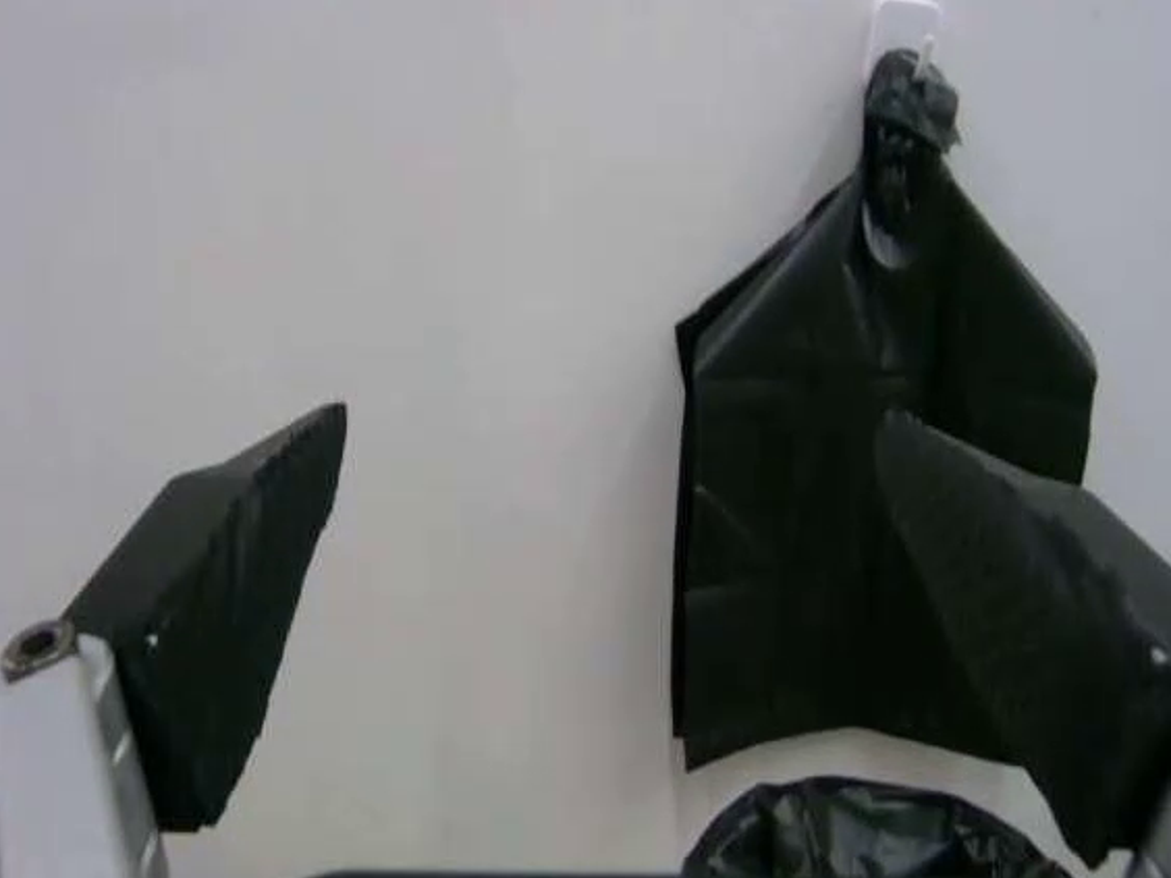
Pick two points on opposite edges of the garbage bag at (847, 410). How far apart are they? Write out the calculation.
Actual span ≈ 30.3 cm
Edges: (686, 407), (1089, 415)
Apparent span = √((1089 − 686)² + (415 − 407)²) = 403 px
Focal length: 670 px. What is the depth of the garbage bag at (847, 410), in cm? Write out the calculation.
Depth = focal length × actual span / apparent span = 670 × 30.3 / 403 = 50.4 cm
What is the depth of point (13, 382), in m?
0.53
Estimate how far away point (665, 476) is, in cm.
55.2
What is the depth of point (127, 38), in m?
0.48
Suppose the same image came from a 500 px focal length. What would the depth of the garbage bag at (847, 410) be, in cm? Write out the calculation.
Depth = focal length × actual span / apparent span = 500 × 30.3 / 403 = 37.6 cm
